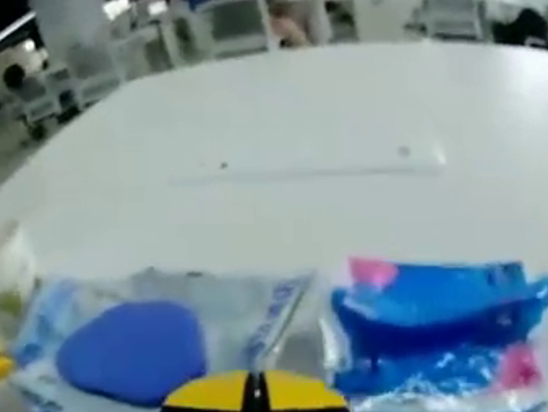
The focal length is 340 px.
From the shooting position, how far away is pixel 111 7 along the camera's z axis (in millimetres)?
4310

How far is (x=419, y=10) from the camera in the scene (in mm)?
2403

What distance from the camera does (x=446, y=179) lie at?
0.296 metres

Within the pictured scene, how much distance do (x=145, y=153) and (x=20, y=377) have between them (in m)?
0.357

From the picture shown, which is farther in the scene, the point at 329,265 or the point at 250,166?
the point at 250,166

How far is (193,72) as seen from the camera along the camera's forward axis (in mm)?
849

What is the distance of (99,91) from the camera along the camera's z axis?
2.491 meters

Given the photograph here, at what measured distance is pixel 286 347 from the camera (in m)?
0.192

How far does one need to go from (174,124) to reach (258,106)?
0.142 metres

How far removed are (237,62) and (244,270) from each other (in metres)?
0.716

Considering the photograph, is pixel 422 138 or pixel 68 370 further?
pixel 422 138

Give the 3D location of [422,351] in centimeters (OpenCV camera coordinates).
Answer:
(8.2, 7.7, 16.3)

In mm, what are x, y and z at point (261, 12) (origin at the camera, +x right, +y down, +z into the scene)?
(-57, -1192, 1877)

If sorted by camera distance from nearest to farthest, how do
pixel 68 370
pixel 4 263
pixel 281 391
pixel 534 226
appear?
pixel 281 391 < pixel 68 370 < pixel 4 263 < pixel 534 226

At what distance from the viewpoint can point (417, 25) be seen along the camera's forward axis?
2.475 metres

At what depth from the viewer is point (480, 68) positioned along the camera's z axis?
1.790 ft

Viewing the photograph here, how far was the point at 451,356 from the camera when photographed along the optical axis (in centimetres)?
15.7

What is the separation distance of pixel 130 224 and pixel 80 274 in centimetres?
7.5

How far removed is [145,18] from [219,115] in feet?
10.474

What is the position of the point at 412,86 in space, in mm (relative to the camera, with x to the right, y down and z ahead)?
(224, -192, 499)

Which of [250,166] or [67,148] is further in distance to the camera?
[67,148]

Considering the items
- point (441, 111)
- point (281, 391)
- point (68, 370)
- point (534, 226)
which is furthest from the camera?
point (441, 111)

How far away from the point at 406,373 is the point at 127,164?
0.430m
